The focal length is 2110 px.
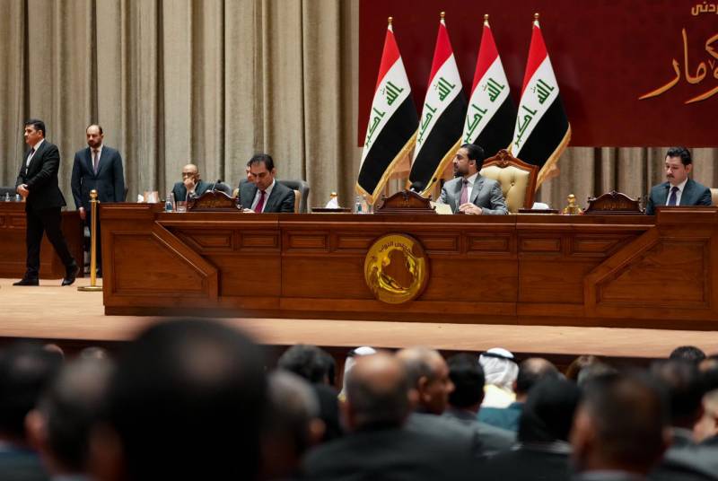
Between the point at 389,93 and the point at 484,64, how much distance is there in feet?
2.97

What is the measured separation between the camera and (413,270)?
1341 centimetres

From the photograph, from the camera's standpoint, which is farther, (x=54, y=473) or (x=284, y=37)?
(x=284, y=37)

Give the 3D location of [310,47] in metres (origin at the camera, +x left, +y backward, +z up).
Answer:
(0.54, -23.81, 2.19)

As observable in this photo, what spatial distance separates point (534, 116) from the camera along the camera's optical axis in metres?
18.7

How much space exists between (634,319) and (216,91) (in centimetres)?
1242

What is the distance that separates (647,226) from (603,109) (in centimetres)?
682

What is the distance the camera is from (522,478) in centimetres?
445

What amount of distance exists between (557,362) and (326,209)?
3.84 metres

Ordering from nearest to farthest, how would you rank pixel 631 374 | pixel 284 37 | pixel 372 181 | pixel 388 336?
pixel 631 374
pixel 388 336
pixel 372 181
pixel 284 37

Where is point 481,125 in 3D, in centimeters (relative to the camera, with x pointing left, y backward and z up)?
(-110, -1887, 103)

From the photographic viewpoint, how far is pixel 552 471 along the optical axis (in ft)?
14.9

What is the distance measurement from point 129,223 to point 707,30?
7.00 m

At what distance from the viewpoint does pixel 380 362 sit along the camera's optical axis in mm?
4312

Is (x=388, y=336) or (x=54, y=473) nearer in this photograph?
(x=54, y=473)

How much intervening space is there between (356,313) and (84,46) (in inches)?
506

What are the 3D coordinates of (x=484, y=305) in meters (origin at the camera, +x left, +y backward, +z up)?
(-0.79, -13.31, -0.41)

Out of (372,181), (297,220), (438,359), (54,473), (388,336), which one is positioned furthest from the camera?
(372,181)

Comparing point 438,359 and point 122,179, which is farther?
point 122,179

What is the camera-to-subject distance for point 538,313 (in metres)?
13.2

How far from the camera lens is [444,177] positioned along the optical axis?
20203mm

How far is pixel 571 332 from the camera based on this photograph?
1251cm

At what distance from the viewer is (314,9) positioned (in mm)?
23969
